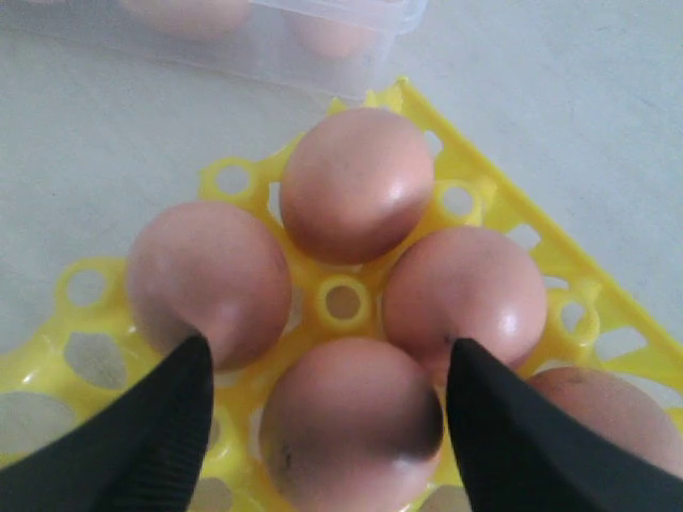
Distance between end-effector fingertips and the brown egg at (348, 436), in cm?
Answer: 1.7 cm
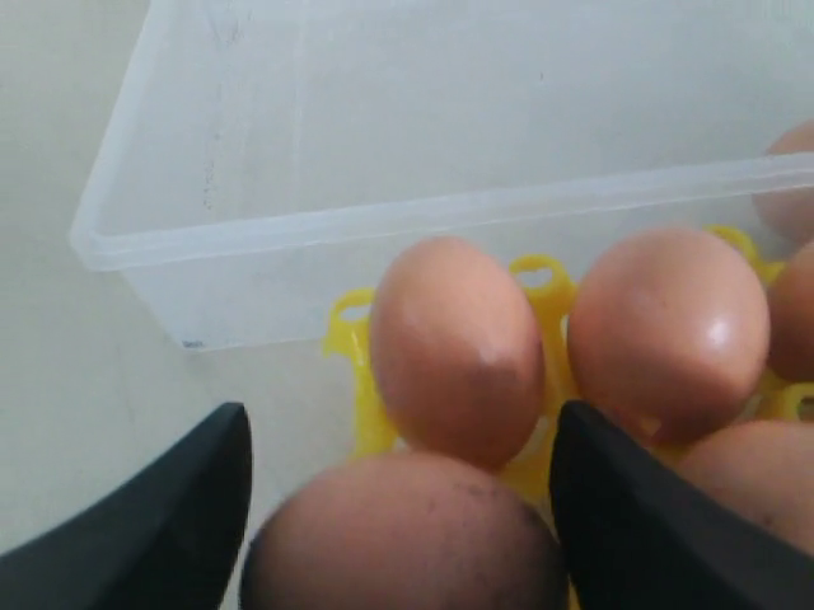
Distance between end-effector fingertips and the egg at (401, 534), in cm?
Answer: 3.2 cm
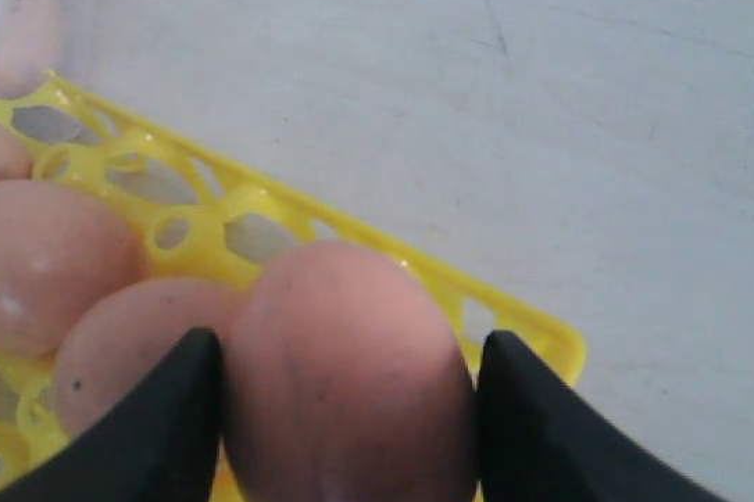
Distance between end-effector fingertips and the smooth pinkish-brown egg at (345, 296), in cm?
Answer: 1.9 cm
